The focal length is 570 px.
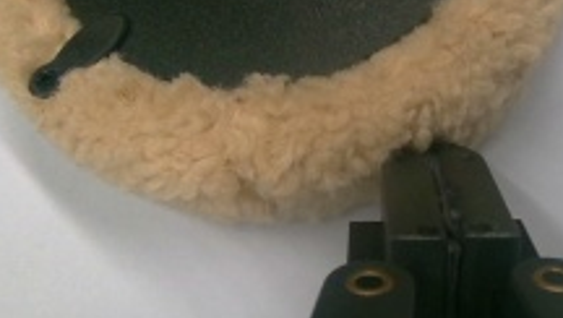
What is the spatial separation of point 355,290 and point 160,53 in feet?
0.164

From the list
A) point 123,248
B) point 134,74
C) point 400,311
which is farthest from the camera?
point 123,248

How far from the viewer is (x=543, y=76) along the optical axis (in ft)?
0.393

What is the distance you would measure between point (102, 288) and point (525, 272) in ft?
0.289

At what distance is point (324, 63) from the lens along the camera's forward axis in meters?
0.083

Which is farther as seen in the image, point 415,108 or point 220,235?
point 220,235

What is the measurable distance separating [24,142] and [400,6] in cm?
9.8

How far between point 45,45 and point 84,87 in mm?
13

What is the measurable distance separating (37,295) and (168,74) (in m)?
0.060

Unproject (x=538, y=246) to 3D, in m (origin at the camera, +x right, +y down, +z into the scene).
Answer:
(0.051, 0.018, 0.107)

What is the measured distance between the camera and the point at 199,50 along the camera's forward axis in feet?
0.287

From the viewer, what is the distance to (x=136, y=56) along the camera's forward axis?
4.17 inches

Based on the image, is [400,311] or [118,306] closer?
[400,311]

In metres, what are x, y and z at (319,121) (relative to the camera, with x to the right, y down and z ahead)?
(0.007, -0.006, 0.096)

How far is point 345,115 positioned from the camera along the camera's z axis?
0.096 m

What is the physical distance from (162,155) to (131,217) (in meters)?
0.034

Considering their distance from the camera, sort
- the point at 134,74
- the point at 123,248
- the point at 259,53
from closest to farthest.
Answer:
the point at 259,53, the point at 134,74, the point at 123,248

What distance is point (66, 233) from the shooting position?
5.16 inches

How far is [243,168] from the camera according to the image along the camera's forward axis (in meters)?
0.097

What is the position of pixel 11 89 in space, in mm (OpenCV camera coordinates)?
(-48, -13, 112)

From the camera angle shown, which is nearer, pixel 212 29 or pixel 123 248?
pixel 212 29

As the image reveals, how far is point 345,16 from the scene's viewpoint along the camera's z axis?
84 millimetres

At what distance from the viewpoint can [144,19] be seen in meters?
0.094
